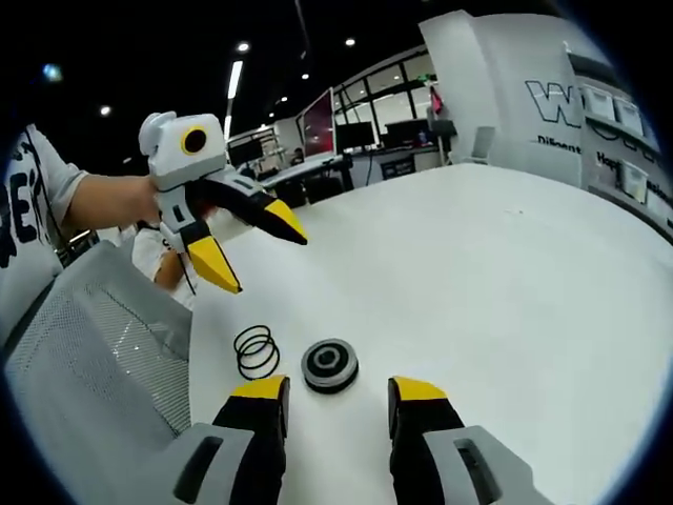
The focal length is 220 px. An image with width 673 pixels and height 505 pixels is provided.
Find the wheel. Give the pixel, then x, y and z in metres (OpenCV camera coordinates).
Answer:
[328, 364], at (-0.007, 0.068, 0.148)

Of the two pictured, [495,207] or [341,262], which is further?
[495,207]

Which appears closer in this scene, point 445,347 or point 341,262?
point 445,347

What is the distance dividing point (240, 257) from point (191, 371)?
272mm

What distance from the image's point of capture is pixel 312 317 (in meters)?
0.224

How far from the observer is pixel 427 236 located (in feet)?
1.047

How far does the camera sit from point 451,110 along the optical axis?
167.8 centimetres

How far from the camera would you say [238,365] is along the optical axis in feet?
0.590

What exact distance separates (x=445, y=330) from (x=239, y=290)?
0.541 feet

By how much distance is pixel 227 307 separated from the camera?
10.65 inches

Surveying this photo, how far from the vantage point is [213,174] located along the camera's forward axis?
187 mm

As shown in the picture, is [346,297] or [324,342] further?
[346,297]

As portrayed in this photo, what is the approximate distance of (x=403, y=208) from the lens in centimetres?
44.8

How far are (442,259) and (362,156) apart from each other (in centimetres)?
205.5

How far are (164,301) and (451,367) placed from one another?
0.366 metres

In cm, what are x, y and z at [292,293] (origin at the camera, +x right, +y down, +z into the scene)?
(-5.6, 3.0, 26.9)

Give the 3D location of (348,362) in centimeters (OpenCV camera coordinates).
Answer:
(0.7, 6.6, 14.7)

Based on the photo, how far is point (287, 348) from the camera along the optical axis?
19.3cm
